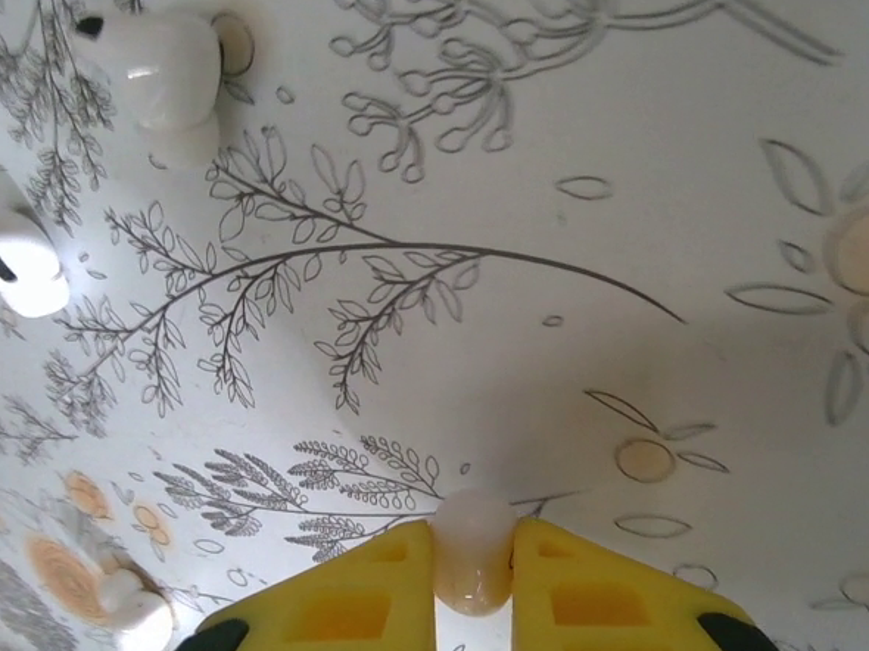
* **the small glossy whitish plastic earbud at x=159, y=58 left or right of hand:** Left.
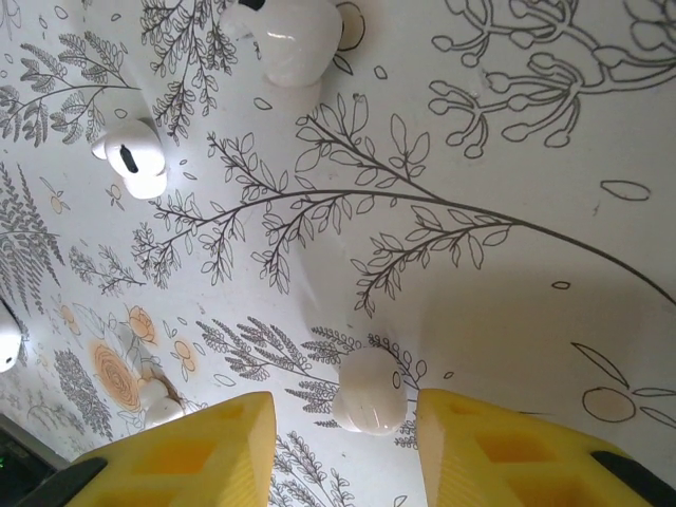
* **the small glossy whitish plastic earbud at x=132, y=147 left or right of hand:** Left.
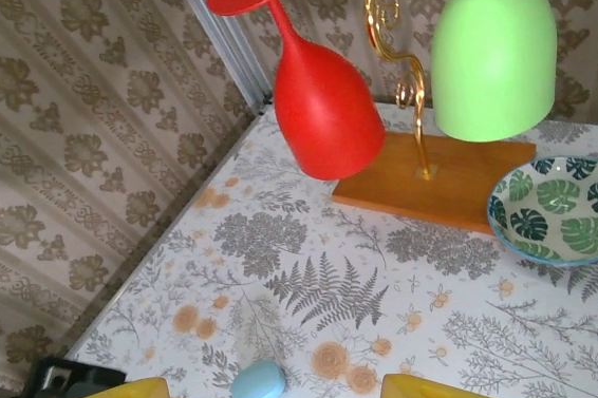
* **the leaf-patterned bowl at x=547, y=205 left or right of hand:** Right.
